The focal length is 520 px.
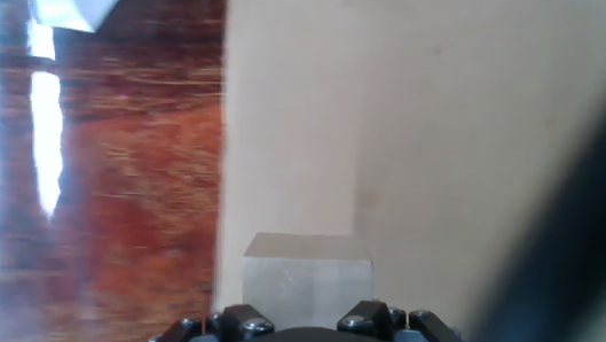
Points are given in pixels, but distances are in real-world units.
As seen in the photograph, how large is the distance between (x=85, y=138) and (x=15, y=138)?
49 millimetres

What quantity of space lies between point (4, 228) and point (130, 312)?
0.11m

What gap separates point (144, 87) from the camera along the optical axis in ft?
1.20

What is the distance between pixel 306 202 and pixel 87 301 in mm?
171

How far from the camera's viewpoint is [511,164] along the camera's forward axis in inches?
14.22

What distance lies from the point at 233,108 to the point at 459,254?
19.0cm

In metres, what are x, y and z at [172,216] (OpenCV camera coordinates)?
(-0.093, 0.032, 0.371)

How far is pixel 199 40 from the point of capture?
36.4 cm

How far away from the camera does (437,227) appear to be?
36.4cm

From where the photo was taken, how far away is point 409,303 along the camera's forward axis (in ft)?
1.20

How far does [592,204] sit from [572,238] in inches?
1.08

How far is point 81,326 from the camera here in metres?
0.38

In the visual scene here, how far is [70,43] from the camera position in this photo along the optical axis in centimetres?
36.7

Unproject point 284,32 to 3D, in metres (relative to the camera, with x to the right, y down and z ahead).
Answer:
(-0.013, -0.096, 0.359)

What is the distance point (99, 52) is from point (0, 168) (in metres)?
0.11

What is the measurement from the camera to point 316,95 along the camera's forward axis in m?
0.36

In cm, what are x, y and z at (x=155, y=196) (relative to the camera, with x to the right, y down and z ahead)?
(-10.5, 1.8, 37.1)

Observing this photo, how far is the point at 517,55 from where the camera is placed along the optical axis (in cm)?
35.6
